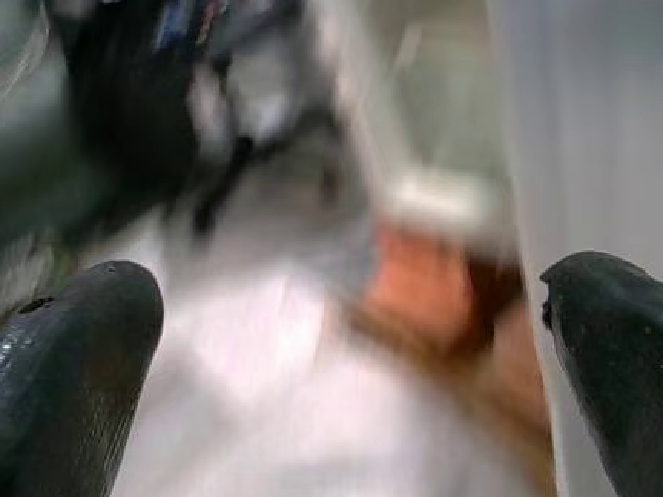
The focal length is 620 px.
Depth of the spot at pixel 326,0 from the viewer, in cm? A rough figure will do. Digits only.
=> 77
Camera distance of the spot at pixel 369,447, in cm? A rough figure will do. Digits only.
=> 92
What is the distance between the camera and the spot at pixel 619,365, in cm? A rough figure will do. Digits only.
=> 8
